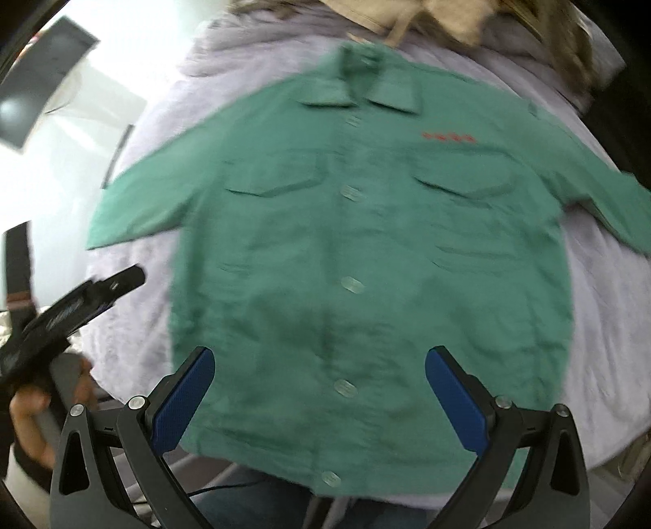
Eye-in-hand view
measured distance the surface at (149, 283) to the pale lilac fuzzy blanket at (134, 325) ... 8.3cm
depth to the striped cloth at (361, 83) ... No striped cloth in view
